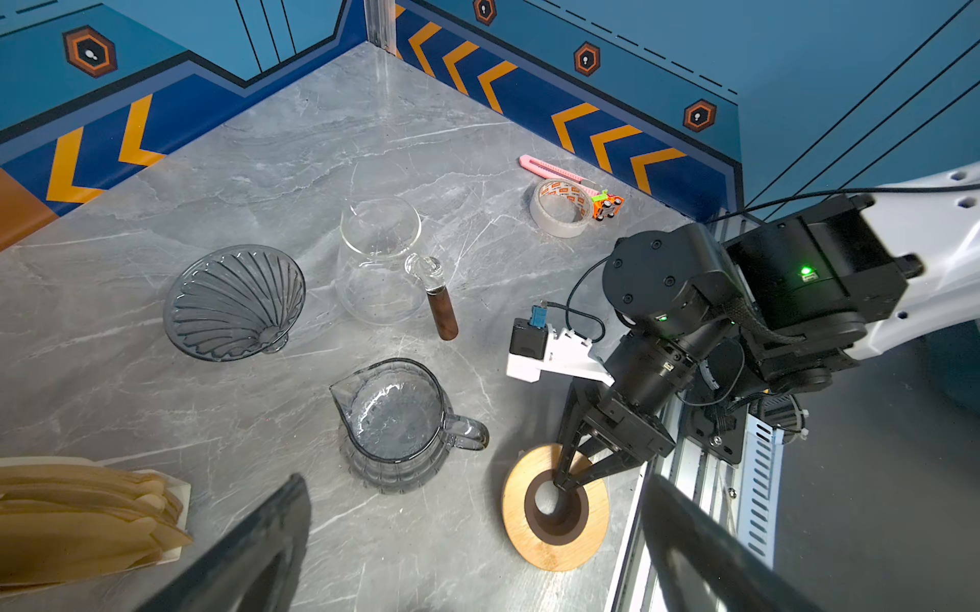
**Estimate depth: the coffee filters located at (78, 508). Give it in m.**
approximately 0.232 m

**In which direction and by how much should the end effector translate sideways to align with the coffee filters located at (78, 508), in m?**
left 0.268 m

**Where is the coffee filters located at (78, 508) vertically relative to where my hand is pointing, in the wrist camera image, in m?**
down 0.135 m

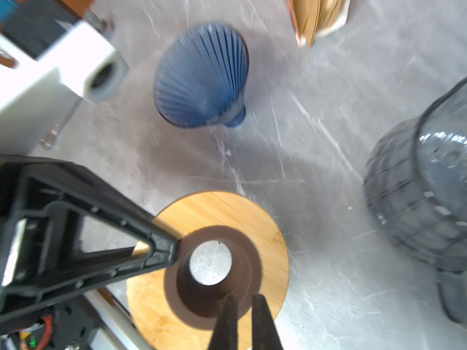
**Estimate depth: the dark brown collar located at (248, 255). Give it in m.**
approximately 0.155 m

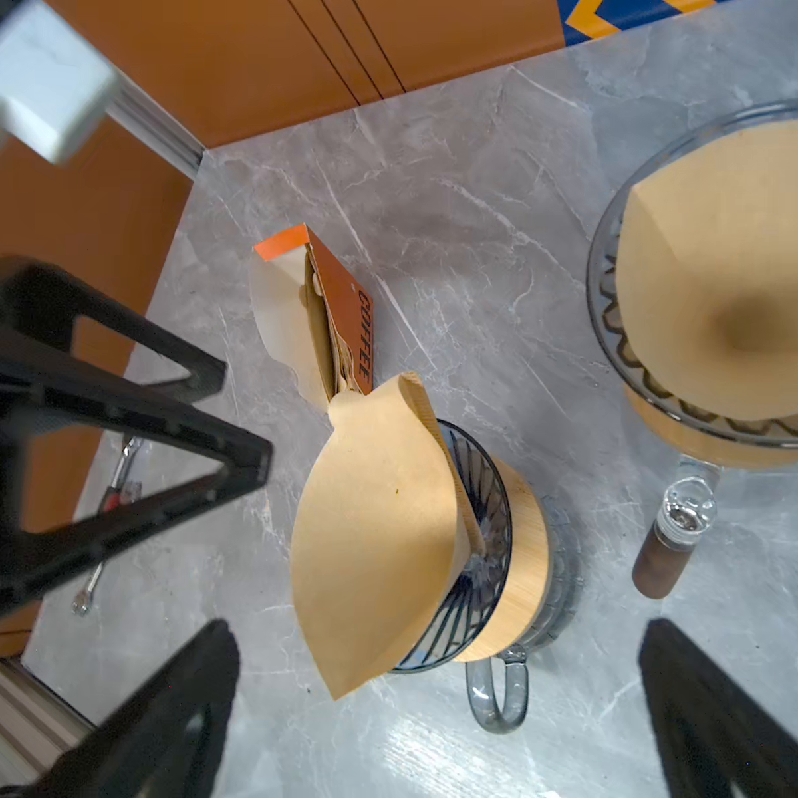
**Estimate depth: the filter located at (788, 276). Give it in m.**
approximately 0.173 m

